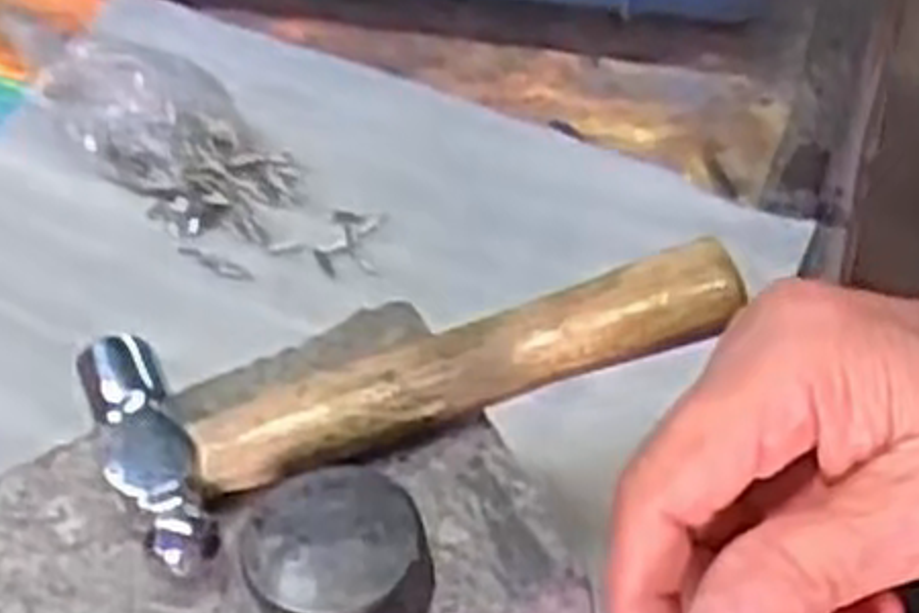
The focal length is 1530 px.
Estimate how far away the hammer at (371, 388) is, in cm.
36.4
